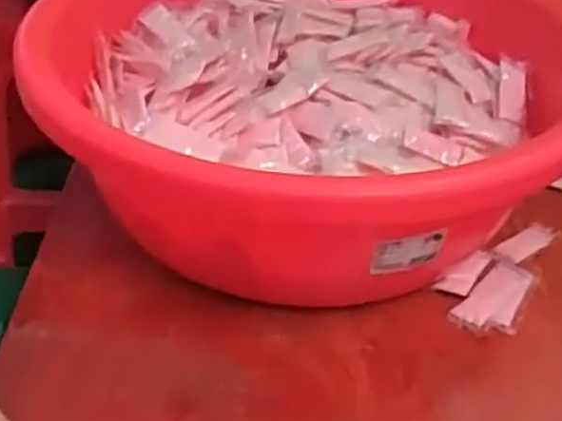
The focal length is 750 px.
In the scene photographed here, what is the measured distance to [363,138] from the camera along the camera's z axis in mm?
420

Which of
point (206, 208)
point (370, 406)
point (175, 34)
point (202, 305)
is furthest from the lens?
point (175, 34)

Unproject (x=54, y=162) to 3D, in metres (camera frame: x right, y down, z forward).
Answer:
(-0.403, -0.085, 1.325)

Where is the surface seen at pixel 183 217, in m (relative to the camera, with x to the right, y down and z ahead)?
(-0.045, 0.003, 0.344)

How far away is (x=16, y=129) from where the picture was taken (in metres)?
1.297

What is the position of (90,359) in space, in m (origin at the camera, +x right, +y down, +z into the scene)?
(-0.098, 0.077, 0.388)

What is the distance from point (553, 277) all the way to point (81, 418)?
0.869ft

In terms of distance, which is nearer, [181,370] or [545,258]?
[181,370]

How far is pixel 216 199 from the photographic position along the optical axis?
31.0 centimetres

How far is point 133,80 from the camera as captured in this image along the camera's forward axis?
439 mm

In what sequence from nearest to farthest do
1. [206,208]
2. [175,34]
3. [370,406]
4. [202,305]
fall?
1. [206,208]
2. [370,406]
3. [202,305]
4. [175,34]

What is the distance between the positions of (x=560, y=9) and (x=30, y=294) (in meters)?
0.335

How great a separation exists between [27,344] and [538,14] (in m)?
0.336

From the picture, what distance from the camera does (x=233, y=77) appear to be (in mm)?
438

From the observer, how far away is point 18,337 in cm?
39.7

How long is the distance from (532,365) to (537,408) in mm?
25

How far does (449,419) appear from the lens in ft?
1.182

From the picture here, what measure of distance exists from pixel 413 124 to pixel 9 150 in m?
1.057

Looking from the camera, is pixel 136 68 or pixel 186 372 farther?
pixel 136 68

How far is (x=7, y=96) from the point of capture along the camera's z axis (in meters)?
1.266

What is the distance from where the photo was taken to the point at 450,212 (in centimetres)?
30.5

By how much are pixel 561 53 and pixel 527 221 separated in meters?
0.101

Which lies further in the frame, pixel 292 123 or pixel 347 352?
pixel 292 123
